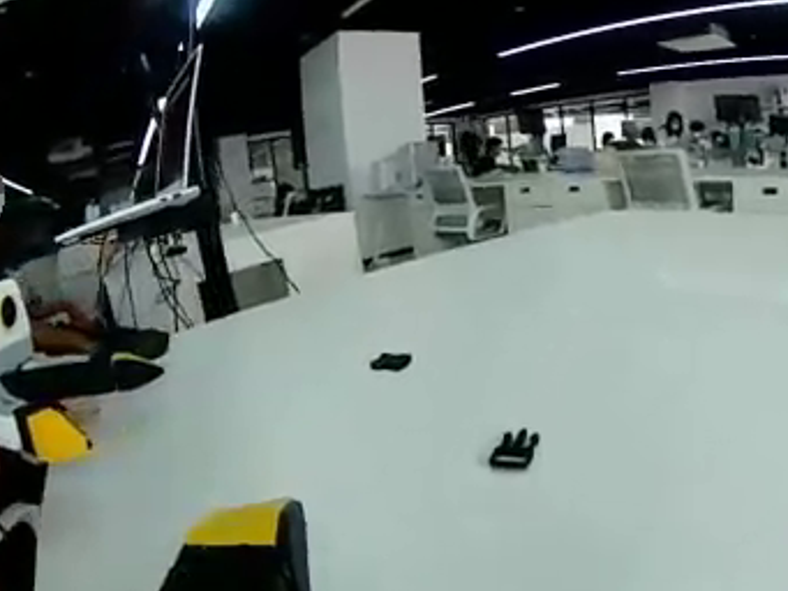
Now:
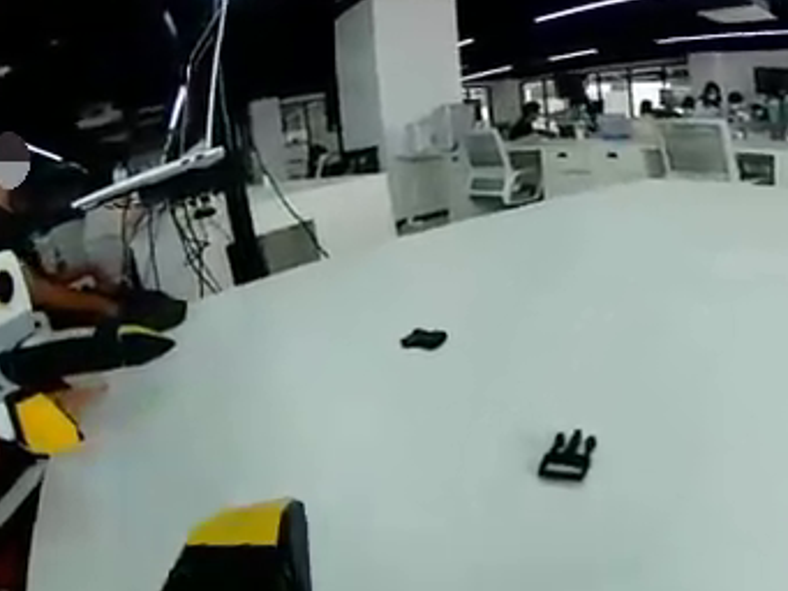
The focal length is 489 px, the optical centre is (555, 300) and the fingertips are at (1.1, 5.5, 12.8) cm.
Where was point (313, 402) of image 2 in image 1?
[293, 419]
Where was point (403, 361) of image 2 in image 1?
[374, 382]
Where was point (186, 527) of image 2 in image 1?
[183, 528]
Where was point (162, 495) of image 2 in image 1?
[155, 504]
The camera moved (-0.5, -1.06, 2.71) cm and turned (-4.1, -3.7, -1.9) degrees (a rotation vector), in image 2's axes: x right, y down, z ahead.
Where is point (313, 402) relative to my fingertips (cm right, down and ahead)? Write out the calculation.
In image 1: (293, 419)
Lens distortion: too large to triangulate
Depth ≈ 28.7 cm
Right of the camera ≈ -15.8 cm
Down from the camera ≈ 6.7 cm
From the fingertips = (right, down, depth) - fingertips = (-15.8, 6.7, 28.7) - (1.1, 5.5, 12.8) = (-16.9, 1.2, 15.9) cm
Between the fingers? no
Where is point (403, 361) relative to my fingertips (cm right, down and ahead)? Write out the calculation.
In image 1: (374, 382)
Lens distortion: too large to triangulate
Depth ≈ 34.8 cm
Right of the camera ≈ -11.2 cm
Down from the camera ≈ 4.5 cm
From the fingertips = (right, down, depth) - fingertips = (-11.2, 4.5, 34.8) - (1.1, 5.5, 12.8) = (-12.3, -1.0, 22.0) cm
Between the fingers? no
